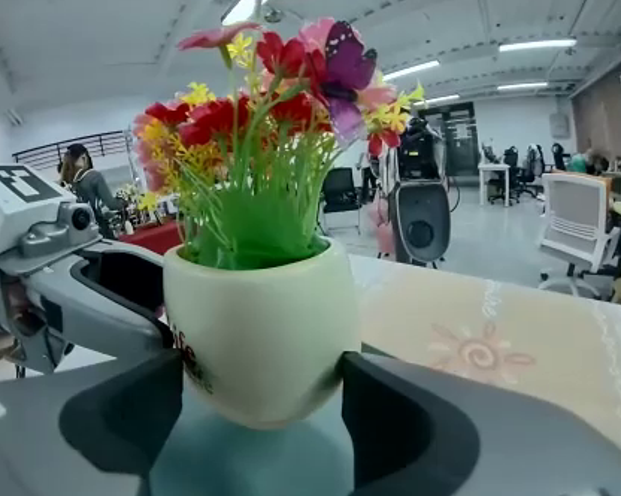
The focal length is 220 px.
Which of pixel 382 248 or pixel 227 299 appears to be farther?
pixel 382 248

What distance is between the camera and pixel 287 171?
0.283 ft

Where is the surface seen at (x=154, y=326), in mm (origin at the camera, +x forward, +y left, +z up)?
(101, 84, -45)

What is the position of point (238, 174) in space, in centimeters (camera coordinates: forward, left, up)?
(8.2, 2.8, 2.9)

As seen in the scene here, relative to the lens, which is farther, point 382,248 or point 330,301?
point 382,248

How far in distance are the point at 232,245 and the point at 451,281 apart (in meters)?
0.353

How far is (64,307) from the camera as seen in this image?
3.12 inches

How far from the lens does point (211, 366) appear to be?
8.0cm

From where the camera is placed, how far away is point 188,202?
0.088 metres

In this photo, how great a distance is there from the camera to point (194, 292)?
7.6 centimetres

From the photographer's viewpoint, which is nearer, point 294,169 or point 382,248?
point 294,169

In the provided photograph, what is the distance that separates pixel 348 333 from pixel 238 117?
101mm

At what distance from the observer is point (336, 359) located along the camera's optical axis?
0.303ft

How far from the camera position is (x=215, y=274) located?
0.073m

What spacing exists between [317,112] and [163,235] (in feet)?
5.522

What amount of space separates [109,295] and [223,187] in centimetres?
10.3

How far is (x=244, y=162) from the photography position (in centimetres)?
8.1

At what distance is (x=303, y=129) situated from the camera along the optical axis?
8.2 cm

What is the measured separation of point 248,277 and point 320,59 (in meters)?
0.083

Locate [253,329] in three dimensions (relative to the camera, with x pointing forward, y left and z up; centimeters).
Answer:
(7.5, 2.0, -2.9)

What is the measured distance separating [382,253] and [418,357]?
1.765m
